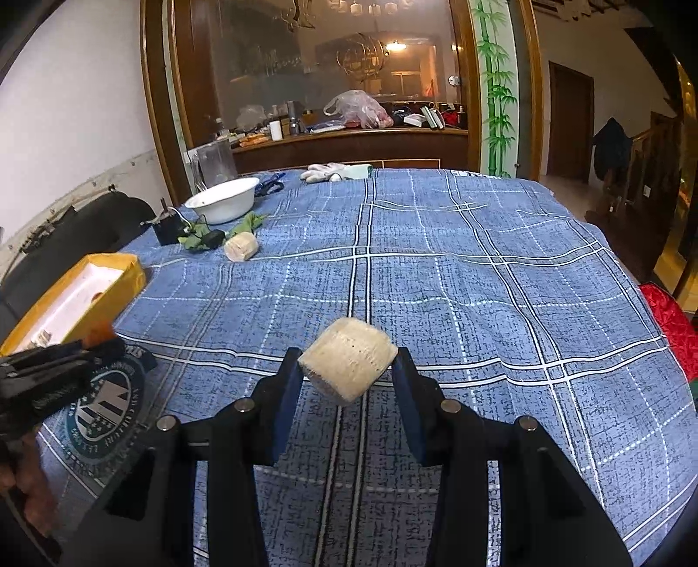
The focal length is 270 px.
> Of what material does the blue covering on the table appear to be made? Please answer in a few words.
Woven fabric
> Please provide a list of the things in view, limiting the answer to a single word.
Housewares
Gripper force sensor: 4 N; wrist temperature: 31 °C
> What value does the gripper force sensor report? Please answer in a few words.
4 N
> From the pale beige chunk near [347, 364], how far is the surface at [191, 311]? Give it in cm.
22.6 centimetres.
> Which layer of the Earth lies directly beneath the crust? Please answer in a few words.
The mantle
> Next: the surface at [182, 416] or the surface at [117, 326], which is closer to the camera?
The surface at [182, 416].
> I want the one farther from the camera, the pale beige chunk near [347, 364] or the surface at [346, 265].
The surface at [346, 265].
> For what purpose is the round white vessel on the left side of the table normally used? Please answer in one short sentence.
It is normally used to hold food or liquids.
